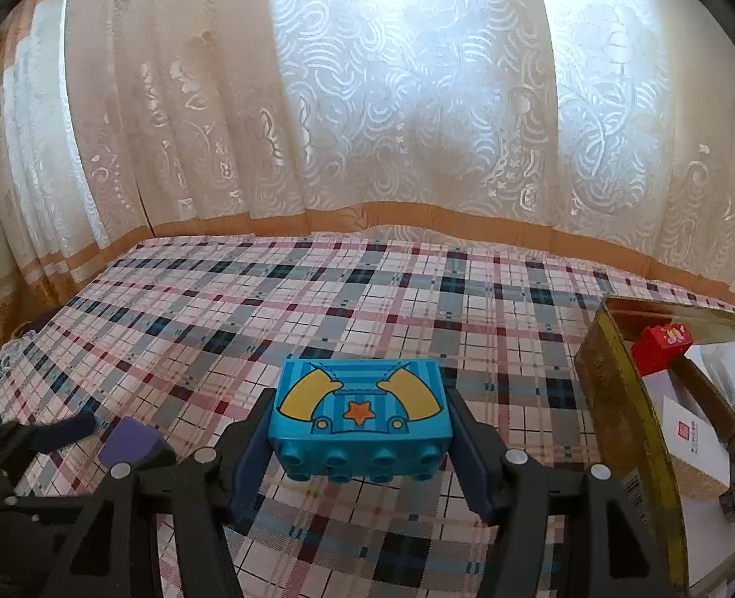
- Depth of the spot at (406, 207) from the viewer (millimetres)? Number only.
= 342
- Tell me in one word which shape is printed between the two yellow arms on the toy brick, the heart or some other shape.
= Star
- Guess how far the turquoise toy brick at (361, 413) is from the lens. Use millimetres. Number only.
= 100
- I'm trying to tell which is farther from the camera, the spot at (536, 395) or the plaid tablecloth at (406, 290).
= plaid tablecloth at (406, 290)
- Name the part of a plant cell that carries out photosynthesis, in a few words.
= The chloroplast
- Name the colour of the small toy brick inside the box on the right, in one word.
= Red
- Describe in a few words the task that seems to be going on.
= Picking up or moving toy bricks
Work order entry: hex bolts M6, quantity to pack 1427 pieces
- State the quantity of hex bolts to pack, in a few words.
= 1427 pieces
- closer to camera: the spot at (314, 486) or the spot at (336, 112)?
= spot at (314, 486)
